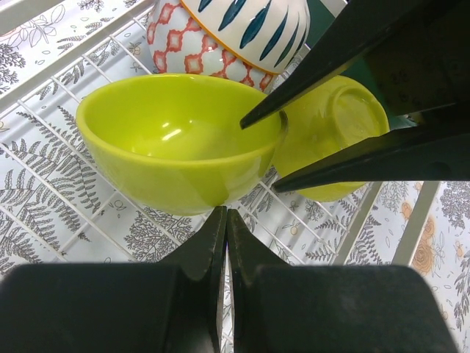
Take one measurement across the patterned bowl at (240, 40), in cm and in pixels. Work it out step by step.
Actual span ≈ 11.3 cm
Edge pixels: (149, 45), (301, 45)
Span in pixels = 301 - 149 = 152 px
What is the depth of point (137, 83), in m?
0.181
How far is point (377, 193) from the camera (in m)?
0.346
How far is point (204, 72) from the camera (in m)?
0.201
